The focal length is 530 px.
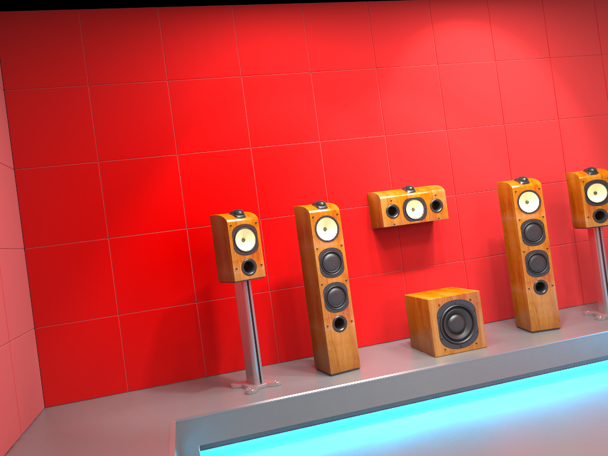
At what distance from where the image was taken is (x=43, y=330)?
10.8 ft

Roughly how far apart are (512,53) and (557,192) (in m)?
1.15

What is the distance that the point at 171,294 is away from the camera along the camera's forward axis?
3480mm

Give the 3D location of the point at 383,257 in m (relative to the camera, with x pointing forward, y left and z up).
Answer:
(3.84, -0.58, -0.22)

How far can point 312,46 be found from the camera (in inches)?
149

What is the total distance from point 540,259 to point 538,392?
880 millimetres

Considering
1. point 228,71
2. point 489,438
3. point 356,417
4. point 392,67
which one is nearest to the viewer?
point 489,438

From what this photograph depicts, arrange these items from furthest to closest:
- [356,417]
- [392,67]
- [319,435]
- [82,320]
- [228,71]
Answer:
[392,67] → [228,71] → [82,320] → [356,417] → [319,435]

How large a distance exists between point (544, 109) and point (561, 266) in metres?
1.26

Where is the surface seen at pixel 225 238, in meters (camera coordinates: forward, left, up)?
(3.05, 0.46, -0.06)

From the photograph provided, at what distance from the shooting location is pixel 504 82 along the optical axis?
413 centimetres

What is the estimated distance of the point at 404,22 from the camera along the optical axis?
13.0ft

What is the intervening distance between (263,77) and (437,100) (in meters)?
1.33

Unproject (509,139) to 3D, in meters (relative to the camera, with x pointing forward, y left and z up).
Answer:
(4.12, -1.60, 0.69)

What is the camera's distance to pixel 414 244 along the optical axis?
12.8ft

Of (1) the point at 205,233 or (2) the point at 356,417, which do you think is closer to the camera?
(2) the point at 356,417

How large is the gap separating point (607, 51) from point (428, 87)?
167 cm

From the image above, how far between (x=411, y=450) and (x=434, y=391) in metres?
0.55

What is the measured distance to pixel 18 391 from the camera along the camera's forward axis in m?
2.83

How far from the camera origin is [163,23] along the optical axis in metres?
3.54

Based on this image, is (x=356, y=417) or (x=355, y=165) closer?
(x=356, y=417)

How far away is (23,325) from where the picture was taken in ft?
10.1
